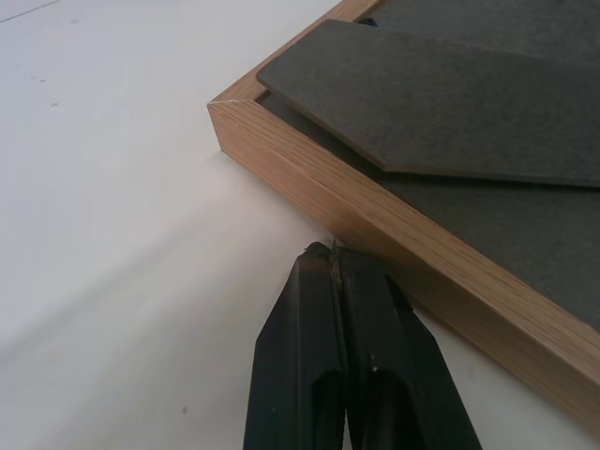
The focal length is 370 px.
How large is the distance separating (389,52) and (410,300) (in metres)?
0.069

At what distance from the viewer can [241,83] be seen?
0.354 ft

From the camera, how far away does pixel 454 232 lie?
8.2 centimetres

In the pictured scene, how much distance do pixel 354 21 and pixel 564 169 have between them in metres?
0.084

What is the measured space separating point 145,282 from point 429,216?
0.075 metres

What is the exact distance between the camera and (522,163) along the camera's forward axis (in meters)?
0.086

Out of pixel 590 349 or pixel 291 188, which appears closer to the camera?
pixel 590 349

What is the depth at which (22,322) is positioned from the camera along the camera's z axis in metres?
0.095

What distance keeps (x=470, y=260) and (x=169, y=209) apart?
3.26 inches

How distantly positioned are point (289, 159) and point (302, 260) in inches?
0.98

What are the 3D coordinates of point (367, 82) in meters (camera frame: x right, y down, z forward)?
(0.018, -0.038, 0.099)

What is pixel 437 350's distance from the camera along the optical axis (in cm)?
6.4

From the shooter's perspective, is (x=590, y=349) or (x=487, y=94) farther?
(x=487, y=94)

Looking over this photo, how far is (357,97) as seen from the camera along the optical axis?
0.096 metres

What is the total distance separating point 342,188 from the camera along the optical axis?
0.085m

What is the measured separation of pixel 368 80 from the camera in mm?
99

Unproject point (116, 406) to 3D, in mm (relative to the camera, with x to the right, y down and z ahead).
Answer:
(-42, 42, 85)

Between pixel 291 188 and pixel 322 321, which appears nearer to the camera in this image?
pixel 322 321

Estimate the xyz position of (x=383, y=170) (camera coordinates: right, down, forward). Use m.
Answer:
(0.020, -0.014, 0.089)

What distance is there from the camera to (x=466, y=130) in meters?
0.090

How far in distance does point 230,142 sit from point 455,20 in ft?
0.297
